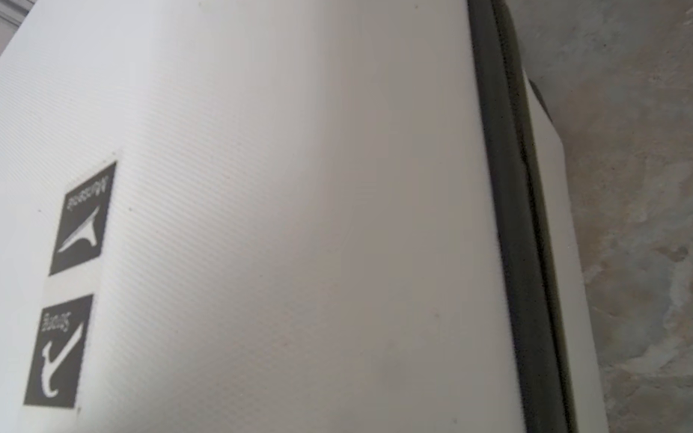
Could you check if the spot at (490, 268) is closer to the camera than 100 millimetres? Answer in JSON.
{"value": false}
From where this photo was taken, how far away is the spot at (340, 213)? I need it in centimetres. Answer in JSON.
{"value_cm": 9.5}
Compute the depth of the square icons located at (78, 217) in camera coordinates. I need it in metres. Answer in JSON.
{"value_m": 0.107}
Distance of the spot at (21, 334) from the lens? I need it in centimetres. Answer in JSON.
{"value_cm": 11.1}
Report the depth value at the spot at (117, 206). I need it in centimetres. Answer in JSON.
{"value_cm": 9.5}
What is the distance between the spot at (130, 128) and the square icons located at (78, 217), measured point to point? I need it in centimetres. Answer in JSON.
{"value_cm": 2.4}
